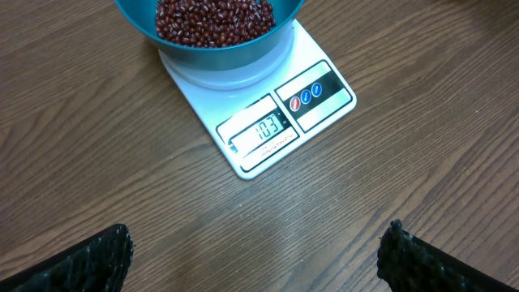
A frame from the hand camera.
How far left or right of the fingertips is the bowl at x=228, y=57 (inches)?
1 in left, more or less.

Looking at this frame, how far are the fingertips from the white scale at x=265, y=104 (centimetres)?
Distance is 19 cm.

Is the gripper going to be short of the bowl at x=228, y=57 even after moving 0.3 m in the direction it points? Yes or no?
no

